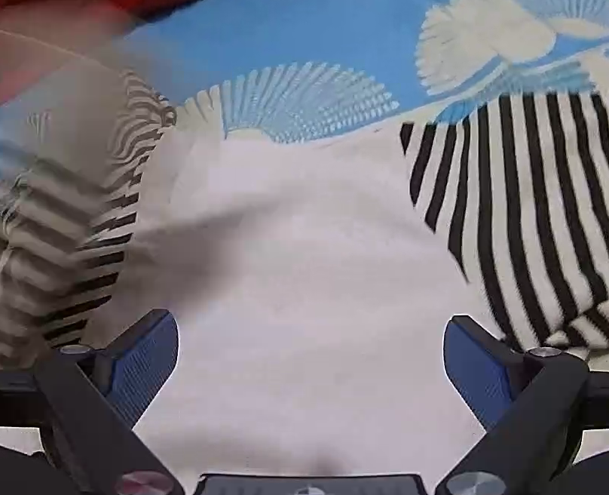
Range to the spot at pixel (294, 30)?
I'd say 58.3 centimeters.
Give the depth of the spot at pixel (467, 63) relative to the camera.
Its depth is about 42.6 centimeters.
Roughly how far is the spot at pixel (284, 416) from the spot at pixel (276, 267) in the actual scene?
roughly 9.8 centimeters
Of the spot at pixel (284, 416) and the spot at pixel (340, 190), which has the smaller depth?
It's the spot at pixel (284, 416).
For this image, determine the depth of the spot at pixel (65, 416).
It's 7.4 centimeters away.
